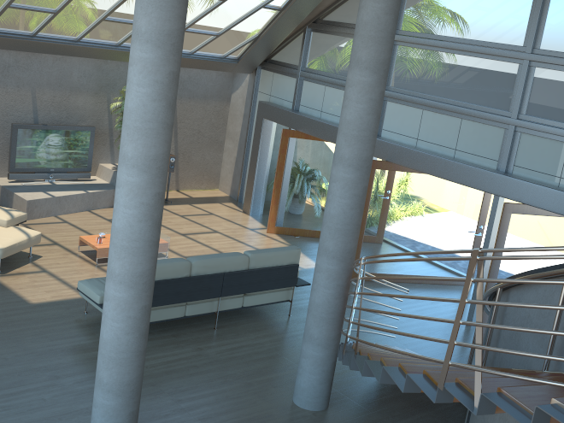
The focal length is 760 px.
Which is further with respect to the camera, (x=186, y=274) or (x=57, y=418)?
(x=186, y=274)

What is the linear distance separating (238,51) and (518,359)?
1010cm

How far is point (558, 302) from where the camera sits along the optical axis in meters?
5.25

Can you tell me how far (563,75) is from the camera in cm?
973

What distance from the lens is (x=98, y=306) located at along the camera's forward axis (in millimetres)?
8505

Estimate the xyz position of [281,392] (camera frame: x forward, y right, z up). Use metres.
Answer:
(8.06, 0.00, -1.92)

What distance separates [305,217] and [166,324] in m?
5.36

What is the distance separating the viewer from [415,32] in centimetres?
1157

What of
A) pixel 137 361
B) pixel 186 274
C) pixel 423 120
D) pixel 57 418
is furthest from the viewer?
pixel 423 120

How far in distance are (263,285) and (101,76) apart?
673 cm

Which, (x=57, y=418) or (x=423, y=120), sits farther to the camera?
(x=423, y=120)

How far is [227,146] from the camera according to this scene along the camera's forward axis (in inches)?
659

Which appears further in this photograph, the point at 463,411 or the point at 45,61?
the point at 45,61

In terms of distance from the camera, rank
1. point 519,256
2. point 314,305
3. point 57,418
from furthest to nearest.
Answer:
point 314,305
point 57,418
point 519,256

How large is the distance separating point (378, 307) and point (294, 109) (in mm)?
4674

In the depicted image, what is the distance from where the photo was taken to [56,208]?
43.0 ft

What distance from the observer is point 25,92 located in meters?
13.6

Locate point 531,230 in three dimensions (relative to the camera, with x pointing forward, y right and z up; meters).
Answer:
(10.10, 3.33, -0.25)

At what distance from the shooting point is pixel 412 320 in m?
10.8

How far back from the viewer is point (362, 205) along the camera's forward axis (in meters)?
7.35

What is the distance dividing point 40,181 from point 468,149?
770cm

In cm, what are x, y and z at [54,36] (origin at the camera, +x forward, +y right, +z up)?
(1237, -372, 286)

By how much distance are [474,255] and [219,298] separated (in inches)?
229
